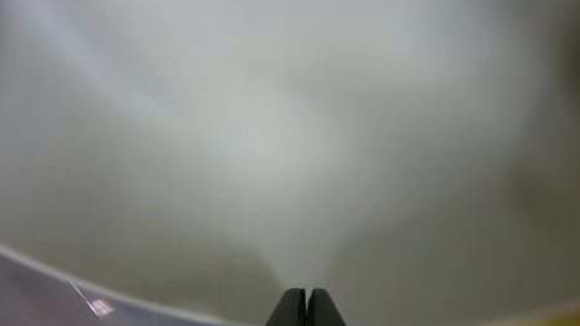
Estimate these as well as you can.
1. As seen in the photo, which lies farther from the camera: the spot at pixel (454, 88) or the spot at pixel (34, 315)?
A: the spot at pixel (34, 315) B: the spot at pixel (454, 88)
A
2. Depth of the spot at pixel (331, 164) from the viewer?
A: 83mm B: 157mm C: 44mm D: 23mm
B
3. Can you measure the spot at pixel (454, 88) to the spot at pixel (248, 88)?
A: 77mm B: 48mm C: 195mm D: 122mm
A
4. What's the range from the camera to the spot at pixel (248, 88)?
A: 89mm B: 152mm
B
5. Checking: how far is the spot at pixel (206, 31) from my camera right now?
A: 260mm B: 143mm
B
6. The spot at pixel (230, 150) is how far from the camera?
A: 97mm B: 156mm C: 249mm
B
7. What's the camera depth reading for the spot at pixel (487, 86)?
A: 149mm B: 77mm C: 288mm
A
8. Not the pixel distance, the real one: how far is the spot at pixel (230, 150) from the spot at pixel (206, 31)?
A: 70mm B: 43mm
B
